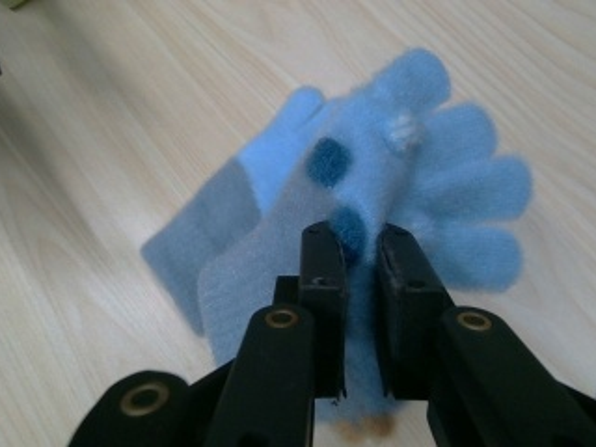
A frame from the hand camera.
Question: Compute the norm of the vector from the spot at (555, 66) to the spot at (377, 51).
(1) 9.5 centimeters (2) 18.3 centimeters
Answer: 1

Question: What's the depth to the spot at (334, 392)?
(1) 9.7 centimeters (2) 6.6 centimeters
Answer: 2

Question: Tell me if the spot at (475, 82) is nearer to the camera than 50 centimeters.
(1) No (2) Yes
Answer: 2

